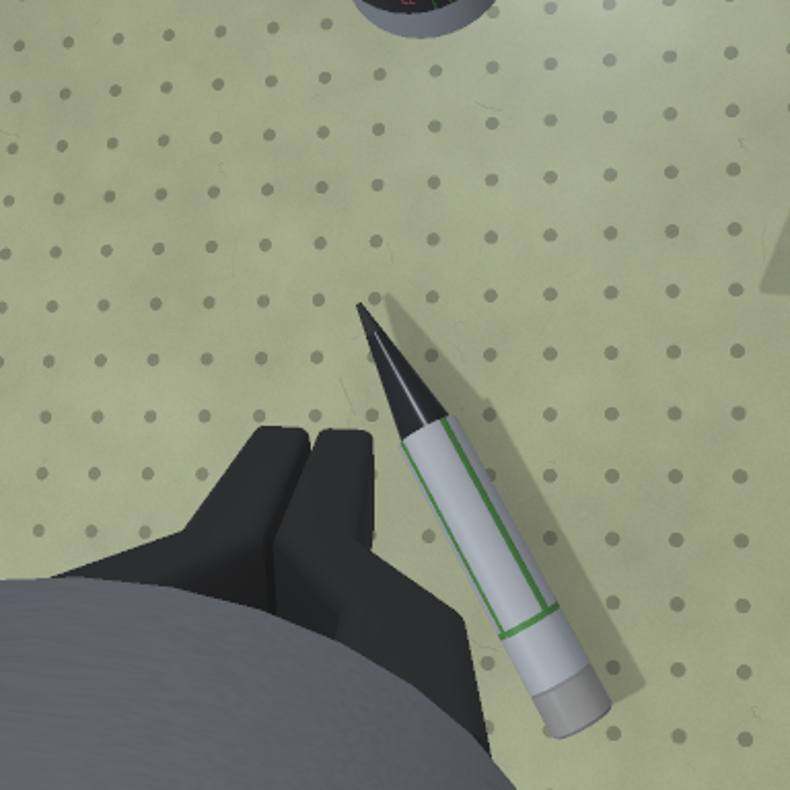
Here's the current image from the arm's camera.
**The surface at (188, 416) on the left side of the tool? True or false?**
True

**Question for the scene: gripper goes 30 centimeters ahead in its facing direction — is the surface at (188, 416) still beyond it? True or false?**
False

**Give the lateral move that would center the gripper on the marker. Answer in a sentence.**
The TCP must translate sideways to align with the marker, by 2.6 centimeters to the right.

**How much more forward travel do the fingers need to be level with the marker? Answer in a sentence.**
Projected onto the approach axis, the distance from the fingertips to the marker comes to 8.2 centimeters.

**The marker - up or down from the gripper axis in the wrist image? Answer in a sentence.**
In image space, the end effector points at the marker after moving down.

